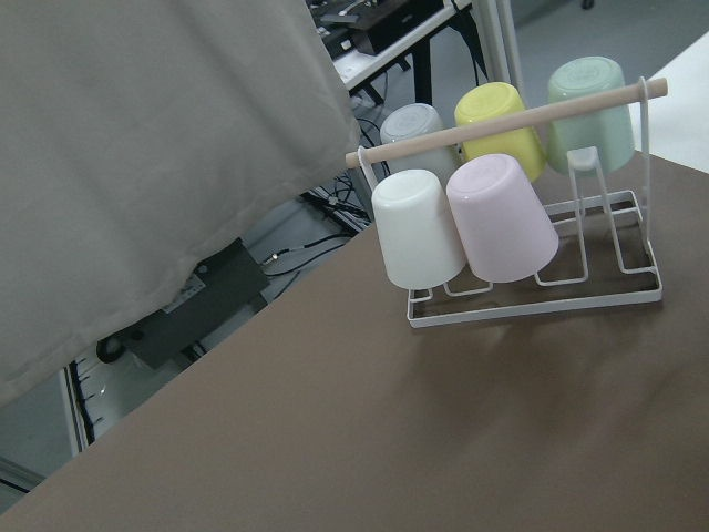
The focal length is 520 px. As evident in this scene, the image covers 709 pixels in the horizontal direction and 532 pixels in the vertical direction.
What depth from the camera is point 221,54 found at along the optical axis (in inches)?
39.73

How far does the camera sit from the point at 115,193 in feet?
3.42

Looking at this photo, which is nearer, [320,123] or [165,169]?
[165,169]

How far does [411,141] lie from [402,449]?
0.865ft

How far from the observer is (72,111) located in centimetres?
94.8

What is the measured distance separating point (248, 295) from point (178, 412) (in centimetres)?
101.1

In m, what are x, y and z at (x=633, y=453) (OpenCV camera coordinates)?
(0.203, 0.135, 0.375)

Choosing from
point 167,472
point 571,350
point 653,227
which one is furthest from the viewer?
point 167,472

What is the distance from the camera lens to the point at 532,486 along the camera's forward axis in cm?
38.8

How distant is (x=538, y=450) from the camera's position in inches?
15.85

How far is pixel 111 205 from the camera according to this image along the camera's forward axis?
104.7 cm

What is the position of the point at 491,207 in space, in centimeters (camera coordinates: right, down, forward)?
(10.0, -4.5, 37.7)

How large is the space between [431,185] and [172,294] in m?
0.93

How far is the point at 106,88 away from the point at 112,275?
384 mm

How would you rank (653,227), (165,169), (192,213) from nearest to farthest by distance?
(653,227), (165,169), (192,213)

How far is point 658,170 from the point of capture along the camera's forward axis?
534 millimetres

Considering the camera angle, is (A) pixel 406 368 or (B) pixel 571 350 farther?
(A) pixel 406 368

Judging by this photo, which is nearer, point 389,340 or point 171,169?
point 389,340

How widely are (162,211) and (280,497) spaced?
0.80 meters

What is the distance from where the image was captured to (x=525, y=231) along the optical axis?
38.9 cm

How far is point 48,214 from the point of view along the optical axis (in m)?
0.99

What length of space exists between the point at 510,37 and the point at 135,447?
0.62 meters

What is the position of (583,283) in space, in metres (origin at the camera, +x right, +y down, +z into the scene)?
(0.212, 0.013, 0.479)
